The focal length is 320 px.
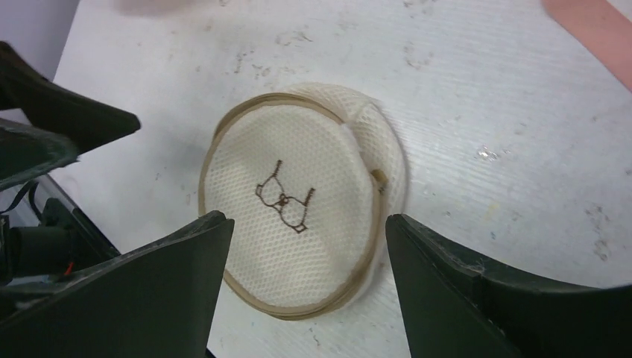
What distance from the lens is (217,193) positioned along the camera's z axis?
28.1cm

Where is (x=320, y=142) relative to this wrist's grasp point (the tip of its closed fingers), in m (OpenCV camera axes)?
(0.008, -0.044, 0.080)

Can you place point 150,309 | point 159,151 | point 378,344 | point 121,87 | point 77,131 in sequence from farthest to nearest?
point 121,87 → point 159,151 → point 77,131 → point 378,344 → point 150,309

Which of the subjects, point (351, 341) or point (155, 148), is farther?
point (155, 148)

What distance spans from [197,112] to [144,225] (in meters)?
0.15

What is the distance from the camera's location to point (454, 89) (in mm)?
218

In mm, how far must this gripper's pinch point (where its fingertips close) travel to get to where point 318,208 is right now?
85

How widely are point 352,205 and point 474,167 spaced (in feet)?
0.27

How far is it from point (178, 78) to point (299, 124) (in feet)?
0.70

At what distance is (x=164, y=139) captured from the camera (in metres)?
0.37

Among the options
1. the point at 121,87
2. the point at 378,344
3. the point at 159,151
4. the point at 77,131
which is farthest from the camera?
the point at 121,87

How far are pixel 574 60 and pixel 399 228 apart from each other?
158 millimetres

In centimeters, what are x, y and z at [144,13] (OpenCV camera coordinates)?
(-22.8, -22.2, 43.1)

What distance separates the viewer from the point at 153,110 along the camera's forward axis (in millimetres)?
391

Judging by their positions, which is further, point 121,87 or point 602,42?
point 121,87

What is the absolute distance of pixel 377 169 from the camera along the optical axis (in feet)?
0.76

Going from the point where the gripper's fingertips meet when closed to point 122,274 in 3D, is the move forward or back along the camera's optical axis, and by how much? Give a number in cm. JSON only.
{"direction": "back", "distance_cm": 7.4}

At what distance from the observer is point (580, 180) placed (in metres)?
0.18

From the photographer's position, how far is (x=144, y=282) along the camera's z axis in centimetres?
7.5

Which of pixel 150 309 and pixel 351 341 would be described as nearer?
pixel 150 309

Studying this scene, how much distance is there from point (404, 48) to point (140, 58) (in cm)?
35.1

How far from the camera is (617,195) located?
0.554 feet

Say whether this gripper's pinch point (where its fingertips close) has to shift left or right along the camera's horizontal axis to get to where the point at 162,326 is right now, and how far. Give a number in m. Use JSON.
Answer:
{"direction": "left", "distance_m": 0.036}

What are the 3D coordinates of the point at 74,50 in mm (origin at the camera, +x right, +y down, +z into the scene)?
(-396, -212, 527)

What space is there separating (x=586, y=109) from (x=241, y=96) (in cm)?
26.7

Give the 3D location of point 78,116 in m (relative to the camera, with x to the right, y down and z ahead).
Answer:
(-0.186, -0.049, 0.253)

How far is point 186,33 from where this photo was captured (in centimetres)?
37.7
